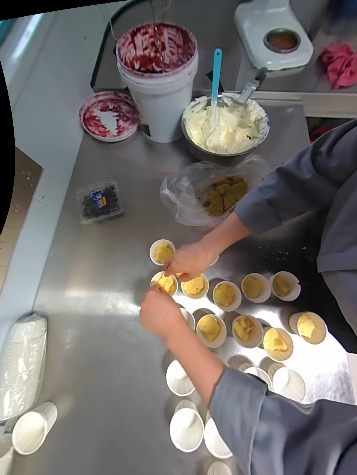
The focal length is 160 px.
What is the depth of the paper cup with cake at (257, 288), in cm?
39.0
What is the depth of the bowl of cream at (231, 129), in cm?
48.1
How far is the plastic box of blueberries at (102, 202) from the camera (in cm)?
47.5
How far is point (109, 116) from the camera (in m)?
0.541
